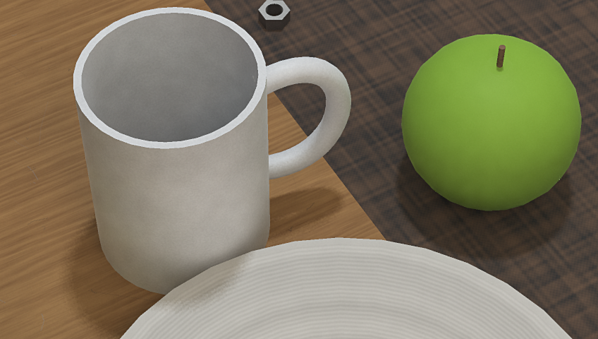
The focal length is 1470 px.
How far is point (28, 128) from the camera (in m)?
0.639
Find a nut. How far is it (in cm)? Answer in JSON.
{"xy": [274, 9], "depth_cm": 68.2}
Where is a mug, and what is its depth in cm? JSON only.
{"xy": [203, 179], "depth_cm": 53.0}
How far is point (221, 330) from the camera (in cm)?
55.8
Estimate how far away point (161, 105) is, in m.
0.595
